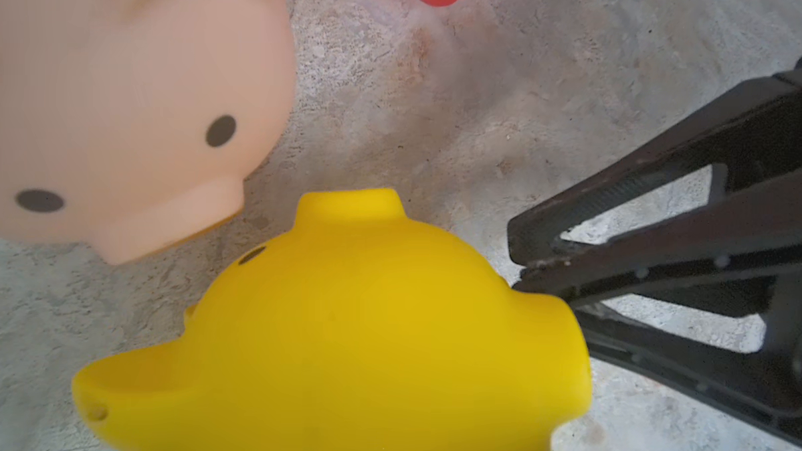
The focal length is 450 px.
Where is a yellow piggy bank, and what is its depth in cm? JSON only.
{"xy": [353, 402], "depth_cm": 7.8}
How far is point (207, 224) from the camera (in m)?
0.11
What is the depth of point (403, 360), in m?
0.08
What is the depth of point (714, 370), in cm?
11.7
